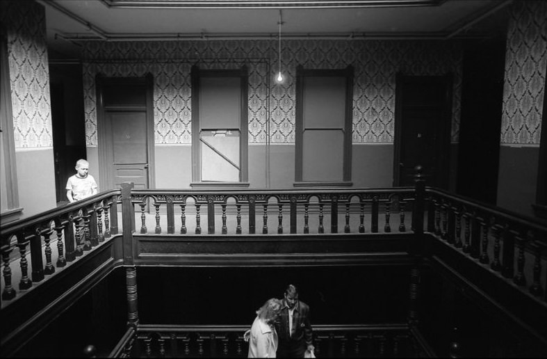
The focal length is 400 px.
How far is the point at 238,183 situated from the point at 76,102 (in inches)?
222

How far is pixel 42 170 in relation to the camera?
18.6ft

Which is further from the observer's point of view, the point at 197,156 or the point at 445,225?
the point at 197,156

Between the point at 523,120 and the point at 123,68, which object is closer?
the point at 523,120

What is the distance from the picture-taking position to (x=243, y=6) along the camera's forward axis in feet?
19.2

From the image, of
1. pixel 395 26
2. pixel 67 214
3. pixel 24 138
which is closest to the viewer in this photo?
pixel 67 214

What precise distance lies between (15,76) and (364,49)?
5.97 m

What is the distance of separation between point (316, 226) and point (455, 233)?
1.99m

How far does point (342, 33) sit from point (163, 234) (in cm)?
490

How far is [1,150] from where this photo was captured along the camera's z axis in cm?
489

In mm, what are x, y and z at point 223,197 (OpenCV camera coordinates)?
(-695, 256, 5559)

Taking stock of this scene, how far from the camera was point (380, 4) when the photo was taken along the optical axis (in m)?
5.82

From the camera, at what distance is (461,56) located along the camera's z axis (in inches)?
312

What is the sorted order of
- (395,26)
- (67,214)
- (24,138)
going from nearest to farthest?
(67,214) < (24,138) < (395,26)

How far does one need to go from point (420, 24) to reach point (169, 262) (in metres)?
5.70

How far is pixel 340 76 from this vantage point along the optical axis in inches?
313

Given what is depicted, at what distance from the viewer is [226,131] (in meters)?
8.06

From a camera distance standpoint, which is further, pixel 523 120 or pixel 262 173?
pixel 262 173

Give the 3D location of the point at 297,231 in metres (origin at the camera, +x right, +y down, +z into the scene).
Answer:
(0.36, 0.76, 5.84)

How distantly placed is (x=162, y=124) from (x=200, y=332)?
13.8 ft

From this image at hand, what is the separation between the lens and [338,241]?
18.6 feet

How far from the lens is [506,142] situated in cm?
583

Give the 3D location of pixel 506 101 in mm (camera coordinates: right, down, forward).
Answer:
(3410, -1145, 5859)
